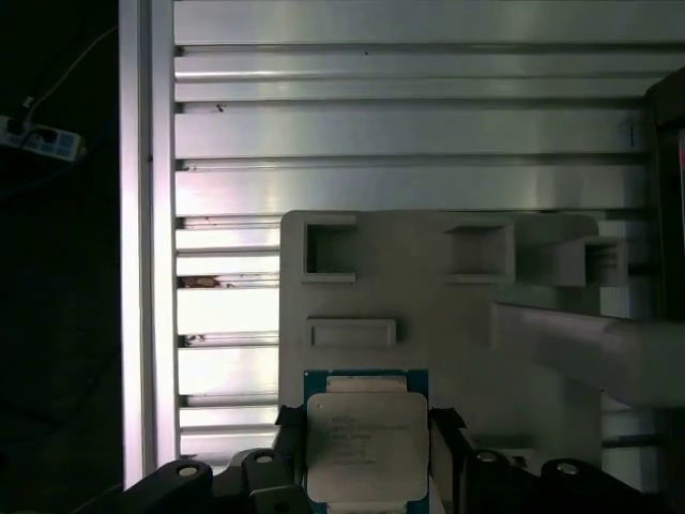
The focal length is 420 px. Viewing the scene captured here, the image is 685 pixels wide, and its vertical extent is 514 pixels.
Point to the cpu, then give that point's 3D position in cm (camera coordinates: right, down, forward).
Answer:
(366,444), at (0.8, 6.2, 14.3)

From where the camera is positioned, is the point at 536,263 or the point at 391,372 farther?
the point at 536,263

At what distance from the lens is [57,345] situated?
106.2 centimetres

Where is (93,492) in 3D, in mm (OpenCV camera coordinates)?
(-633, 585, 1065)

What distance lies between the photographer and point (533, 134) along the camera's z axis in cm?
29.5

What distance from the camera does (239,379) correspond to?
283mm

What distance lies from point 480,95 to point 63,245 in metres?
1.120

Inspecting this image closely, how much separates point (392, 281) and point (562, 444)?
16.1 cm

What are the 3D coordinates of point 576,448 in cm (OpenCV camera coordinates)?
(15.9, 12.6, 28.4)

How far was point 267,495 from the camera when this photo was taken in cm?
9.1

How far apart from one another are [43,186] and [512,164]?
1.180 meters

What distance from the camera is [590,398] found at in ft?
0.937

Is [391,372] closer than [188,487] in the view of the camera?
No

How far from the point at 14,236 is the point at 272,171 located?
110.1 centimetres

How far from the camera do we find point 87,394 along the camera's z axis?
106.5cm

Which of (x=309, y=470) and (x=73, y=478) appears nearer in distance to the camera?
(x=309, y=470)

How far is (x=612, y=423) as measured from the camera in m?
0.291

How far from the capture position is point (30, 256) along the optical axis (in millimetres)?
1062
